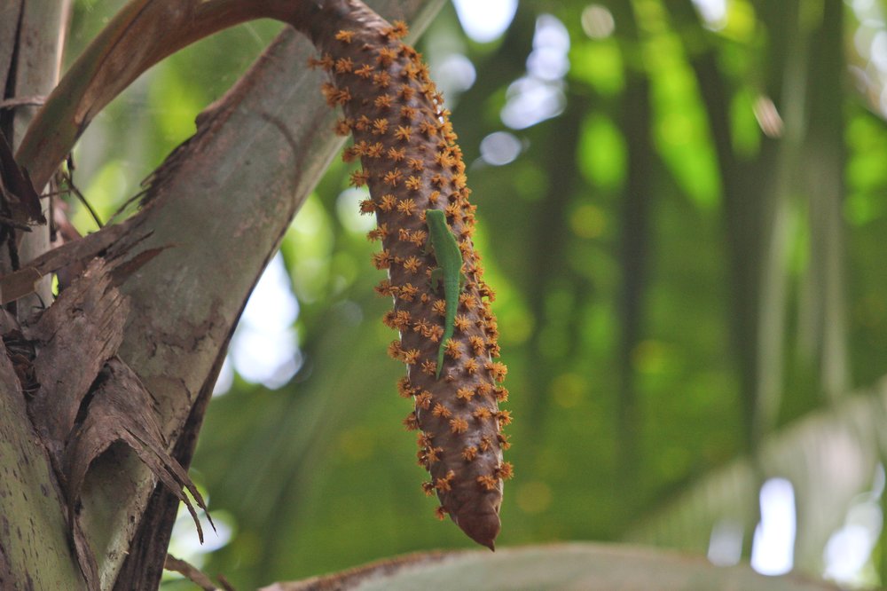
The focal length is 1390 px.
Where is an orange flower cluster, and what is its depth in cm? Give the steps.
Location: (399, 209)
Edge pixels: (364, 19), (492, 547)
Apparent span = sqrt((492 - 364)^2 + (547 - 19)^2) = 543 px
True span: about 43.0 cm
Depth = focal length * true span / apparent span = 1390 * 43.0 / 543 = 110.1 cm
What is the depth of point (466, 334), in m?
1.047
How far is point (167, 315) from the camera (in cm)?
117.2
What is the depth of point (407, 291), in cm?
106.8
